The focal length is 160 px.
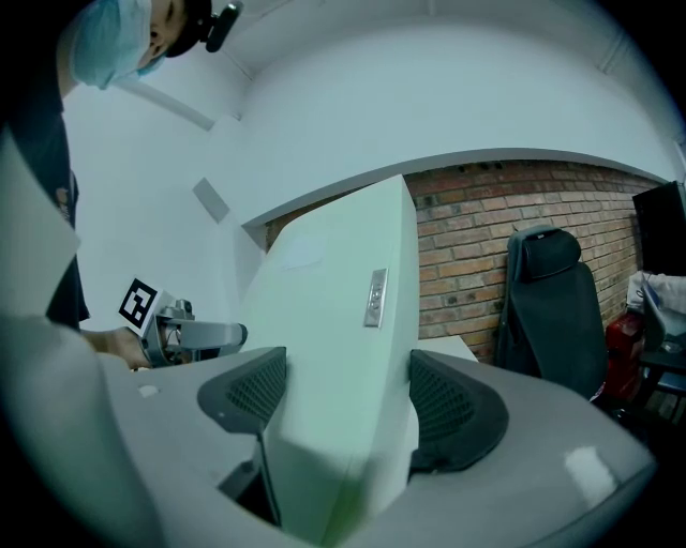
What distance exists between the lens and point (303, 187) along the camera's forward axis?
2.003ft

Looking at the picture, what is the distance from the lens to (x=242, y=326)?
14.3 cm

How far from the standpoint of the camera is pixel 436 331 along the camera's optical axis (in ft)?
1.879

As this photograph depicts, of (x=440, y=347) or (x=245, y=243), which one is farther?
(x=245, y=243)

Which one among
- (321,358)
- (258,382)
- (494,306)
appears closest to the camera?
(258,382)

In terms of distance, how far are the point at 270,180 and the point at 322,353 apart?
0.823 m

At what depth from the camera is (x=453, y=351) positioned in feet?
1.468

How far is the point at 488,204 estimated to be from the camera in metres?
0.499

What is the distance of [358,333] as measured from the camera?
0.085 m

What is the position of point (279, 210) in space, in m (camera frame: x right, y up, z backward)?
(-0.306, 0.279, -0.696)

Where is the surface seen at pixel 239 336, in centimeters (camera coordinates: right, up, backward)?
(-11.6, -7.3, -15.2)

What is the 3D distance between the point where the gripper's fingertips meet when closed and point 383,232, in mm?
87

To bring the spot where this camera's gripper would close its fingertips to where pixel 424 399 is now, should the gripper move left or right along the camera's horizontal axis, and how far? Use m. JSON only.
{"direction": "right", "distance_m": 0.047}

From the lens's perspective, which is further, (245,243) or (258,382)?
(245,243)

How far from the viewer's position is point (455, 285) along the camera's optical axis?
55.3 cm

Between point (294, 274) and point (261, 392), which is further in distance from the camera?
point (294, 274)

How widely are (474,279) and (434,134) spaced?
1.850 feet

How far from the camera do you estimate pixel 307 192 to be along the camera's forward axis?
606 millimetres

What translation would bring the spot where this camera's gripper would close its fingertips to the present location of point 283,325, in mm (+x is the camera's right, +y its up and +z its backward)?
(-41, 10, -11)

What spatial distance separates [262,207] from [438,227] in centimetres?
78.1

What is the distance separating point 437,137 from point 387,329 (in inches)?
27.19

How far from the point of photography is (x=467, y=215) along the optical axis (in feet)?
1.745

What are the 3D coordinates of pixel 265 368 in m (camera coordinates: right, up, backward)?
(-0.039, -0.049, -0.068)

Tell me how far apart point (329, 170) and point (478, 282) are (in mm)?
723

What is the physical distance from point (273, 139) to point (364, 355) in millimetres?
1009

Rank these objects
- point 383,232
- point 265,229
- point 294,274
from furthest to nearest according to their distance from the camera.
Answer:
point 265,229 > point 294,274 > point 383,232

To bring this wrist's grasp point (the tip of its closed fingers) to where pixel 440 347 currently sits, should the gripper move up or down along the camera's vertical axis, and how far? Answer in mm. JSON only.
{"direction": "down", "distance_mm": 226}
